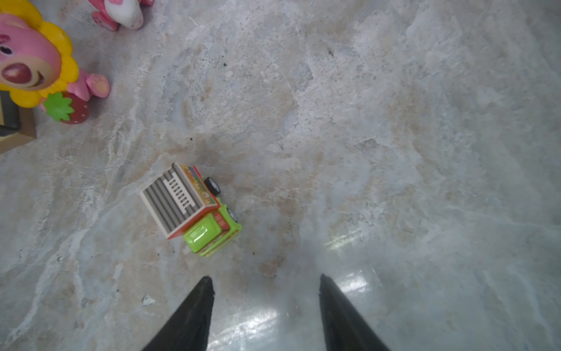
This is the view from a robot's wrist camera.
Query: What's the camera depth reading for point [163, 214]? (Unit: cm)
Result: 10.8 centimeters
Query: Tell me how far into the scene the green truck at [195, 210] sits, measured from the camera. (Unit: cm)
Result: 10.6 centimeters
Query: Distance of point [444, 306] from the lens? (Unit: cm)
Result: 11.8 centimeters
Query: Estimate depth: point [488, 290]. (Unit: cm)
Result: 11.6 centimeters
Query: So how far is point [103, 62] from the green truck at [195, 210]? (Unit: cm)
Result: 14.9 centimeters
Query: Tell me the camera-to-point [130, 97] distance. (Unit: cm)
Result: 15.4 centimeters
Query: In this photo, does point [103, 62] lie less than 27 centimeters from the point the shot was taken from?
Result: yep
